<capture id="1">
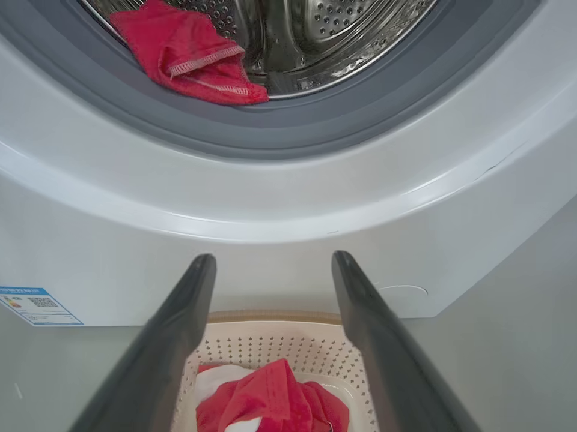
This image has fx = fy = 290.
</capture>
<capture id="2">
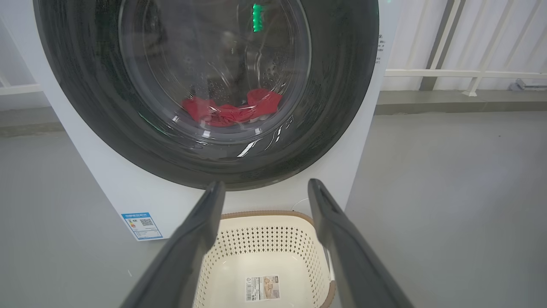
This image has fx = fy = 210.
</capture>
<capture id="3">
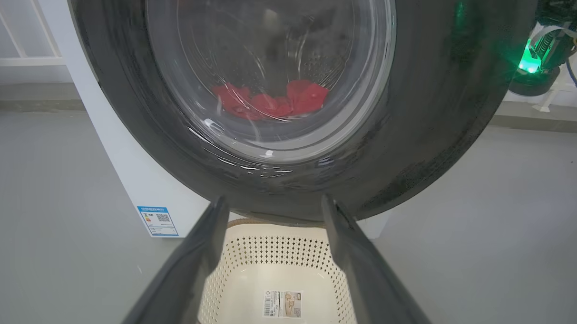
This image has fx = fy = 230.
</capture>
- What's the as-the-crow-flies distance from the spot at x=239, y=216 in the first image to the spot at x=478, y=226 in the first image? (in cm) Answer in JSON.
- {"value_cm": 25.4}
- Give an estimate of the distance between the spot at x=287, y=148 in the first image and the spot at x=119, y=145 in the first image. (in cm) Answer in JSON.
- {"value_cm": 15.0}
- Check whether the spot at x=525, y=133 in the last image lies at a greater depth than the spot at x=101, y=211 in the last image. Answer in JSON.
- {"value": true}
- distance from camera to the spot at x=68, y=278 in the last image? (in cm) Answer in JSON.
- {"value_cm": 50.0}
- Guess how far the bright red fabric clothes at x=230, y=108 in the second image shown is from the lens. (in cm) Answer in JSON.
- {"value_cm": 48.6}
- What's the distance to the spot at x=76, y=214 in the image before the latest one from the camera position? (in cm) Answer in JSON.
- {"value_cm": 66.8}
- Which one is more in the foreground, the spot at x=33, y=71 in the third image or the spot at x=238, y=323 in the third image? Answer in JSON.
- {"value": "spot at x=238, y=323 in the third image"}
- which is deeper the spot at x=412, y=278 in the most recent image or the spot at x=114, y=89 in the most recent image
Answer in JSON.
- {"value": "spot at x=412, y=278 in the most recent image"}
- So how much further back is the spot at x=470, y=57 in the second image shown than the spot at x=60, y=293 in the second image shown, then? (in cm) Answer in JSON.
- {"value_cm": 84.0}
